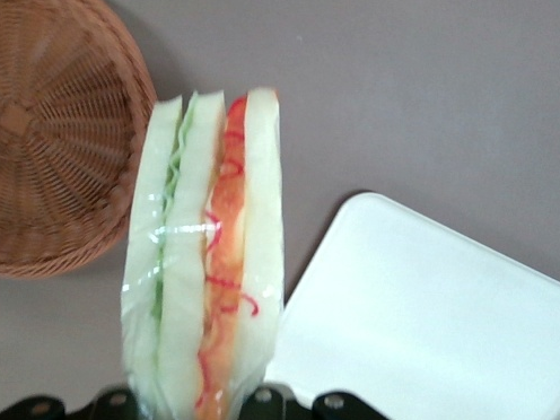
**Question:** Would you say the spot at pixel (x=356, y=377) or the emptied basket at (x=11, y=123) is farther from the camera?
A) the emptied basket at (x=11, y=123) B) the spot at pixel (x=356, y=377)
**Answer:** B)

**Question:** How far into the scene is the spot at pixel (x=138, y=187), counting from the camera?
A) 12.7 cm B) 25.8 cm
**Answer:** A)

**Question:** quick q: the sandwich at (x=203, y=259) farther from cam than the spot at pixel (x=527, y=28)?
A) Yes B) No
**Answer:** B)

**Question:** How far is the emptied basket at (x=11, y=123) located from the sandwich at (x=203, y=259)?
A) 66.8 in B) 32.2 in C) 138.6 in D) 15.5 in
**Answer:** D)

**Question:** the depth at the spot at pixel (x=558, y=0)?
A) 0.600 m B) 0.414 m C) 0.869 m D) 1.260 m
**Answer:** B)

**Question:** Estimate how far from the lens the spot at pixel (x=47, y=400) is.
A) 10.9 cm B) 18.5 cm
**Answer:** A)

